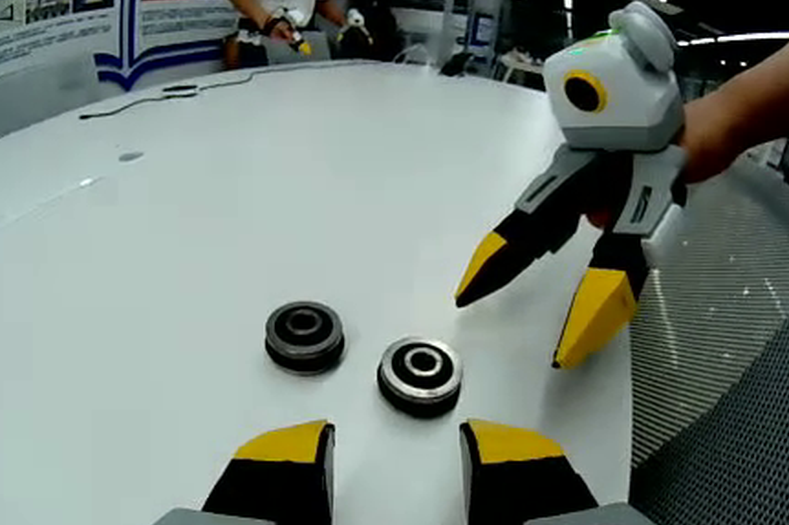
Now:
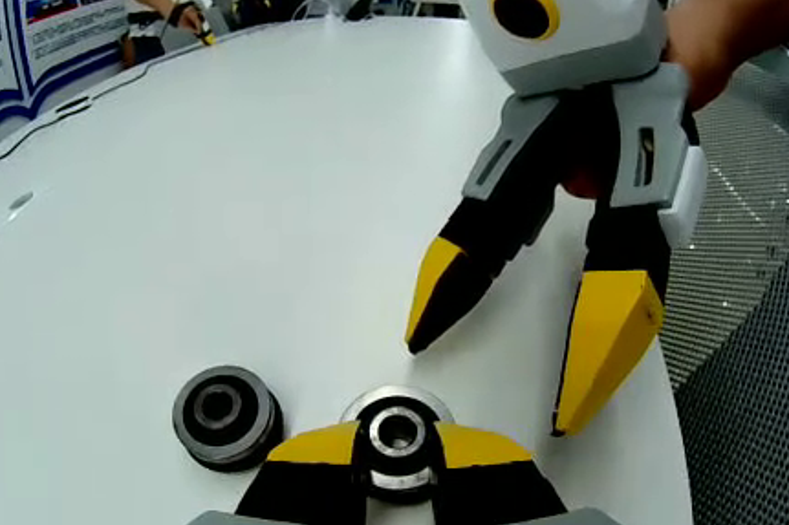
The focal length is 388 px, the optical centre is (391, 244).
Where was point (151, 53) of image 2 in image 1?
[255, 61]
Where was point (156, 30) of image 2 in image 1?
[263, 40]
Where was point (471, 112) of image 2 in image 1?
[533, 178]
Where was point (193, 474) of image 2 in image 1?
[265, 369]
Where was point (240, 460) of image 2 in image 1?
[314, 358]
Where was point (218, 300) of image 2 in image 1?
[309, 266]
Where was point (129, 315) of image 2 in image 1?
[233, 260]
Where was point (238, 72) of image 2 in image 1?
[339, 100]
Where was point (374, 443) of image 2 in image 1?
[406, 364]
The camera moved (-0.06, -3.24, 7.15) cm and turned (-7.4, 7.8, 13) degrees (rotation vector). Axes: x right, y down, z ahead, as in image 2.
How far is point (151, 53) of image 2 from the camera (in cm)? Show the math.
Same point in image 1: (255, 61)
Lens distortion: too large to triangulate
Depth by eye: about 119.9 cm
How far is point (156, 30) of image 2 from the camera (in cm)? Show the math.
Same point in image 1: (263, 40)
Lens distortion: too large to triangulate
Depth by eye: about 114.7 cm
